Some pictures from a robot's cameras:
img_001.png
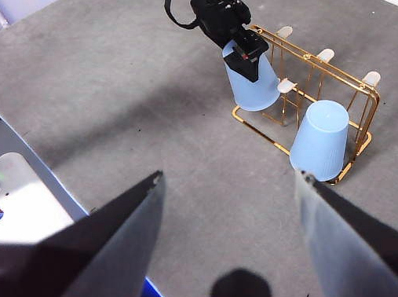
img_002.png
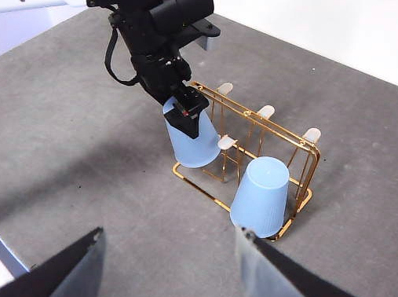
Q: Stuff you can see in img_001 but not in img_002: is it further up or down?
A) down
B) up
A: A) down
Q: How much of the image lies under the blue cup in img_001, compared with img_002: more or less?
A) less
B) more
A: B) more
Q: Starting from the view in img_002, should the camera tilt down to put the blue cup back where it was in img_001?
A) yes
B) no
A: A) yes
